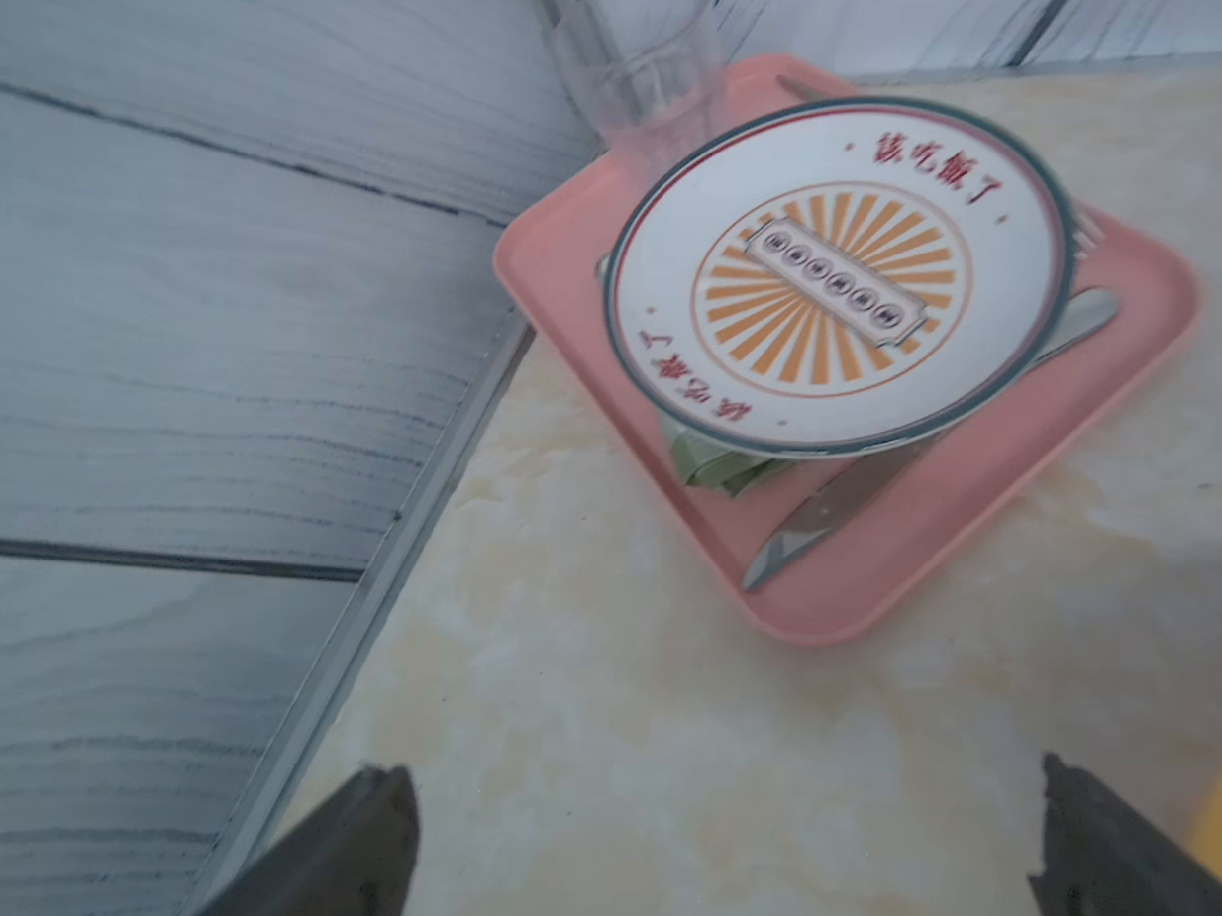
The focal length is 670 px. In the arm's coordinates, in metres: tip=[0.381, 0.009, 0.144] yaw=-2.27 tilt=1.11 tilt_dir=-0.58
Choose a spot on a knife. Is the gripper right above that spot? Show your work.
Knife: at (838, 503)
Where the gripper would land: (798, 846)
Offset right in the picture ≈ 0.026 m
Offset up in the picture ≈ 0.101 m
Picture right, in the arm's axes = (cos(yaw), sin(yaw)) = (cos(-2.27), sin(-2.27)) = (-0.644, -0.765)
Picture up, in the arm's axes = (-sin(yaw), cos(yaw)) = (0.765, -0.644)
Move = offset right × picture right + offset up × picture up = 0.026 × (-0.644, -0.765) + 0.101 × (0.765, -0.644) = (0.061, -0.085) m
Goal = tip + move = (0.381, 0.009) + (0.061, -0.085) = (0.442, -0.076) m
Length of the move = √(0.061² + (-0.085)²) = 0.105 m
Lined up (within 0.02 m)? 0.105 ≥ 0.02, so no
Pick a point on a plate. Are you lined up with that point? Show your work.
Plate: at (838, 275)
Where the gripper would land: (798, 846)
Offset right in the picture ≈ 0.039 m
Offset up in the picture ≈ 0.192 m
Picture right, in the arm's axes = (cos(yaw), sin(yaw)) = (cos(-2.27), sin(-2.27)) = (-0.644, -0.765)
Picture up, in the arm's axes = (-sin(yaw), cos(yaw)) = (0.765, -0.644)
Move = offset right × picture right + offset up × picture up = 0.039 × (-0.644, -0.765) + 0.192 × (0.765, -0.644) = (0.122, -0.153) m
Goal = tip + move = (0.381, 0.009) + (0.122, -0.153) = (0.503, -0.144) m
Length of the move = √(0.122² + (-0.153)²) = 0.196 m
Lined up (within 0.02 m)? 0.196 ≥ 0.02, so no
